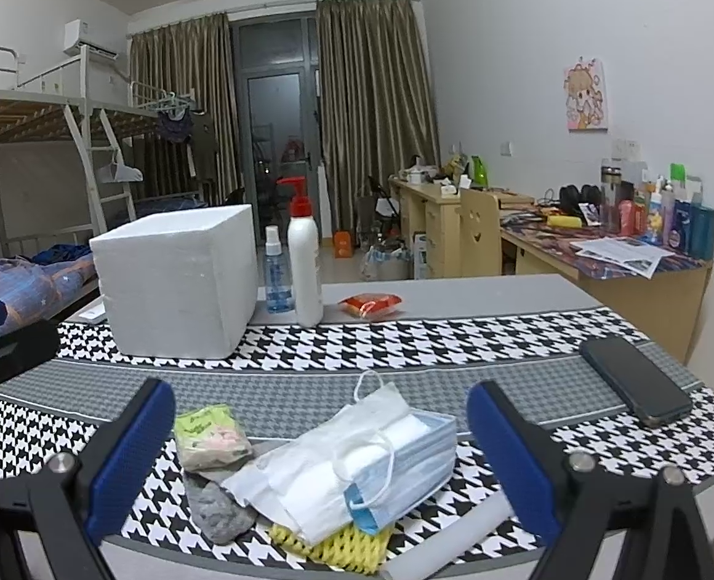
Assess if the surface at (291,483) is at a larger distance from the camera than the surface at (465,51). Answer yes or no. No
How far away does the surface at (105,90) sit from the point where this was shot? Roughly 2.9 m.
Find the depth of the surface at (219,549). 0.2 m or so.
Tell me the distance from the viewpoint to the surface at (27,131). That's 1.6 m.
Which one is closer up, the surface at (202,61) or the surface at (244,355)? That would be the surface at (244,355).
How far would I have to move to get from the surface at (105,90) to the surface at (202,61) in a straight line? Approximately 1.1 m.
